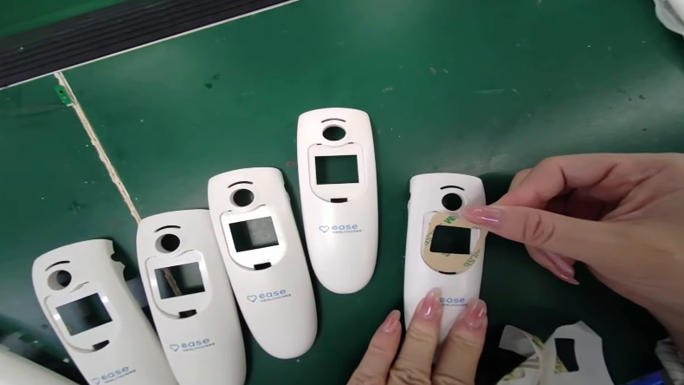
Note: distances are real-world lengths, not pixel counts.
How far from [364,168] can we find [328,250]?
62 mm

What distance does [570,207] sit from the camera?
13.3 cm

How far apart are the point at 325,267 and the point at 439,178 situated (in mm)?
91

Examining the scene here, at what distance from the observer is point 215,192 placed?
149 millimetres

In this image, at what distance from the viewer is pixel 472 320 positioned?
131mm

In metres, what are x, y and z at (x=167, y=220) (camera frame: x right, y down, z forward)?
(-0.092, 0.019, 0.148)

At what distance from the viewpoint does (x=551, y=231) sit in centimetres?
10.1

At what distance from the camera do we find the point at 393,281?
158 mm

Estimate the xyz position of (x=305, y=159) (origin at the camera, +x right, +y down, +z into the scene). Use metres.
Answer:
(-0.019, -0.024, 0.148)

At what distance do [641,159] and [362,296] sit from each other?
155 millimetres

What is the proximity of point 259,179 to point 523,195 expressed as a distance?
0.430 feet

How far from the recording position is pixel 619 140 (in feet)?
0.515

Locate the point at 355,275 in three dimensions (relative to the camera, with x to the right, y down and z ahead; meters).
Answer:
(0.008, 0.060, 0.148)

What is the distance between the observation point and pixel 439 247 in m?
0.159

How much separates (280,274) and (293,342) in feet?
0.159

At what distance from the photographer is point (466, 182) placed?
0.485 ft

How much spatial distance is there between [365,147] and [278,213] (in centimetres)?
6.7

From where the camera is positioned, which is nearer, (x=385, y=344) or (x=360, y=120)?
(x=385, y=344)

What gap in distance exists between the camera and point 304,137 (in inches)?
5.87
